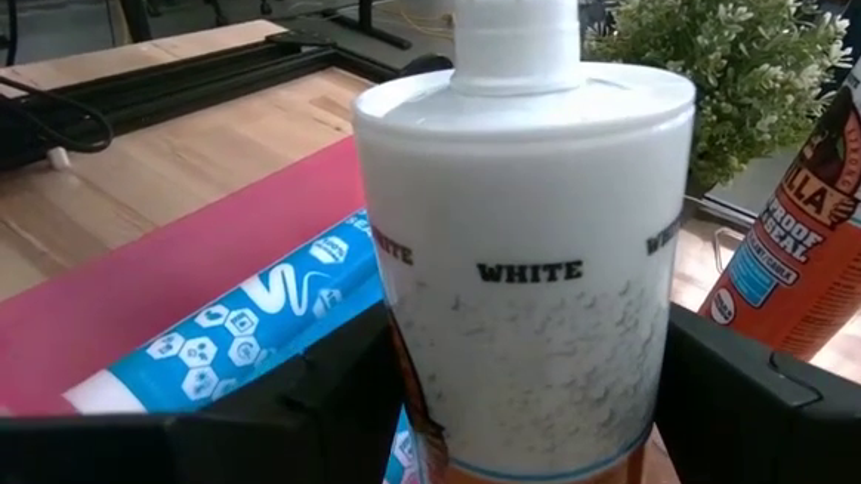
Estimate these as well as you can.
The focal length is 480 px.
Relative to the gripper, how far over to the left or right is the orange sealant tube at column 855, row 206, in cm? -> right 11.6
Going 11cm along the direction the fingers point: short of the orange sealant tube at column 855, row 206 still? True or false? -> false
